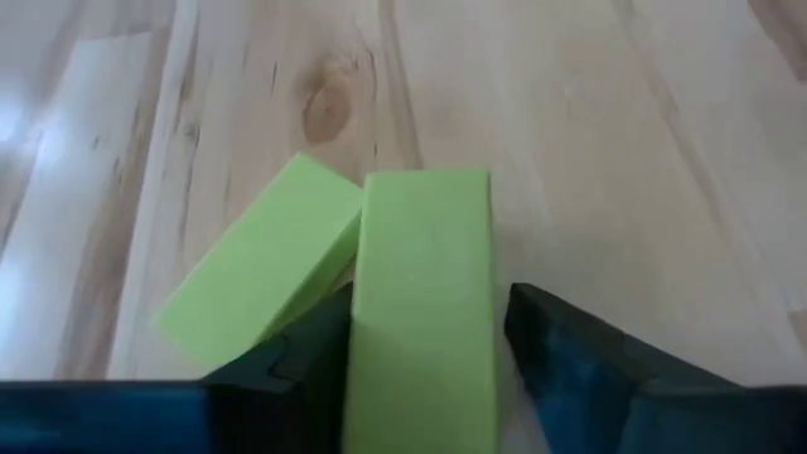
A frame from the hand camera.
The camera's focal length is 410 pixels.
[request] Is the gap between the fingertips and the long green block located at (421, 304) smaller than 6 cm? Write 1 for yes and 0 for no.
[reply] 1
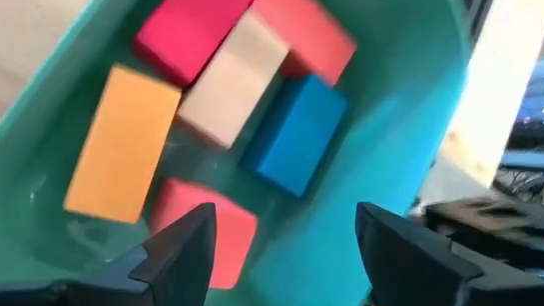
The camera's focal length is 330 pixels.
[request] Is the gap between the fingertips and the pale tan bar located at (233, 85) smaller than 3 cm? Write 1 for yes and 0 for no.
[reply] 0
